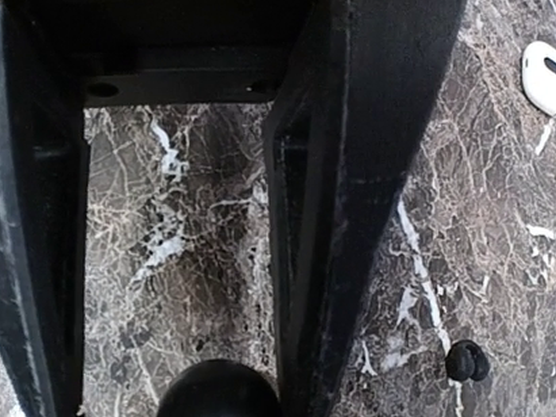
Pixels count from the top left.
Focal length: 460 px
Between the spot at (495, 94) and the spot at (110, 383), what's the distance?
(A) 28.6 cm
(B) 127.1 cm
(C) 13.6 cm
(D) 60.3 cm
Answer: (A)
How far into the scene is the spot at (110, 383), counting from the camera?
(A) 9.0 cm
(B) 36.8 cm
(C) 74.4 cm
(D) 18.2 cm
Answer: (D)
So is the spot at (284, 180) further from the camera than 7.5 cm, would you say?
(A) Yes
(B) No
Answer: (A)
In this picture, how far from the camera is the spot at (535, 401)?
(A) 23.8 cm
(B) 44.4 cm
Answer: (A)
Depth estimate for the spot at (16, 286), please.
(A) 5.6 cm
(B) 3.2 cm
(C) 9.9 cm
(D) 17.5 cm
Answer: (A)
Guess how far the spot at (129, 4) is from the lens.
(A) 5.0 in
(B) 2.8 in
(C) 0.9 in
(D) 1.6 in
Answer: (B)
